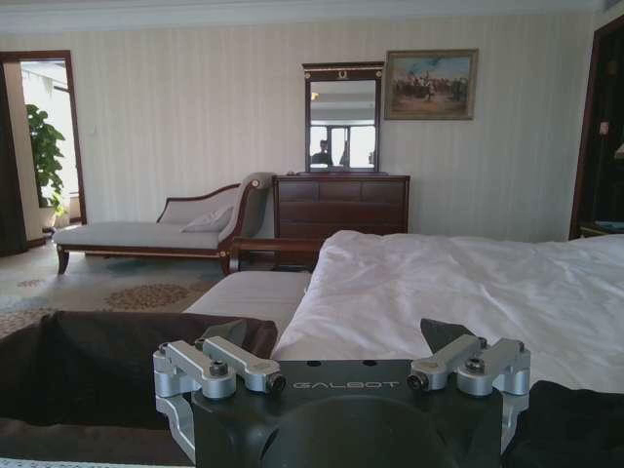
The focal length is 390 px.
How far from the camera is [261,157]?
3.63 meters

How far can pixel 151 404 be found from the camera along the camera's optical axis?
2.156ft

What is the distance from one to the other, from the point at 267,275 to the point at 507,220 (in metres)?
2.73

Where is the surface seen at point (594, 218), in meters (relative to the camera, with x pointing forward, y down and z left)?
(3.295, -0.179, -2.428)

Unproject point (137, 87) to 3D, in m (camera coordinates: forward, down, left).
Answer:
(3.613, -1.444, 1.667)

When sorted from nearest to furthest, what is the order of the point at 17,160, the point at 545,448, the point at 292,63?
the point at 545,448, the point at 292,63, the point at 17,160

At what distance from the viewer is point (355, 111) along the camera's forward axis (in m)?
3.46

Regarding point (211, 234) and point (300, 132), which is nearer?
point (211, 234)

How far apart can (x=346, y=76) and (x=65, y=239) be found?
9.110 feet

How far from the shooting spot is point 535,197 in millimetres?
3481

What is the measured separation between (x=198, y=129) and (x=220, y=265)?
1.32 meters

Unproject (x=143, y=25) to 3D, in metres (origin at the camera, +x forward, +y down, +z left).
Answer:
(3.510, -1.973, 1.569)

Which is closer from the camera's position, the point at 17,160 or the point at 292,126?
the point at 292,126

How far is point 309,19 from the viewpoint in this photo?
3.38 m

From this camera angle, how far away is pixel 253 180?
2972 mm

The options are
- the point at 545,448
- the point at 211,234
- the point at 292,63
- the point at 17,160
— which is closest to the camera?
the point at 545,448

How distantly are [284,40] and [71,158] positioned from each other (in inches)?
130.44

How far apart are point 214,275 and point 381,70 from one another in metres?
2.29

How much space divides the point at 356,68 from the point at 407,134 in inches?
28.77

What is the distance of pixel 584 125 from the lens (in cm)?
326.6

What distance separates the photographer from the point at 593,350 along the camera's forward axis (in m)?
0.66

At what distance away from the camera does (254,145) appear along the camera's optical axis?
361.7 centimetres
